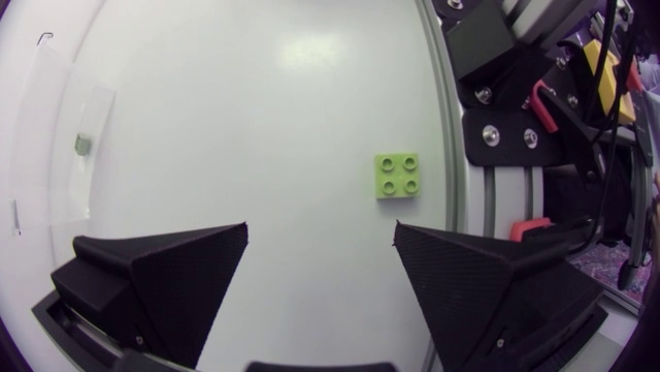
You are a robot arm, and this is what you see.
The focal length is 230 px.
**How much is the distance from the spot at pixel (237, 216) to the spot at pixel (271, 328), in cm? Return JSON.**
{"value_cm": 11.1}

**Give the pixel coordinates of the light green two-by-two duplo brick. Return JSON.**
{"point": [397, 175]}

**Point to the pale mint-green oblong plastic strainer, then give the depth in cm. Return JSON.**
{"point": null, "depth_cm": null}

